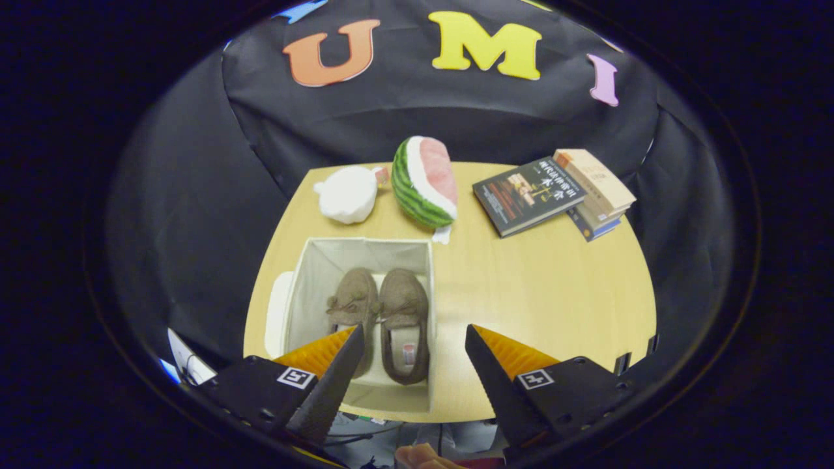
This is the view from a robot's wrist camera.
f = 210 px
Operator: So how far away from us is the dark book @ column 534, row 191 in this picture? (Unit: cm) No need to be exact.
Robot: 46
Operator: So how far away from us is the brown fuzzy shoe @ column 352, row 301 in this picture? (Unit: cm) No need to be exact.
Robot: 31
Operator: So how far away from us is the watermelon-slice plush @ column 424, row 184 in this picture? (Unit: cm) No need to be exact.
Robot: 41
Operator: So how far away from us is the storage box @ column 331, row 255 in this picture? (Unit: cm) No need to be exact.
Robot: 33
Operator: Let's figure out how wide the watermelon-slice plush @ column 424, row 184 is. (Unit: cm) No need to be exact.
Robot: 13
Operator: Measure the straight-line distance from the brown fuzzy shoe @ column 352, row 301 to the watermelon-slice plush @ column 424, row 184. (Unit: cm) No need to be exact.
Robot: 29
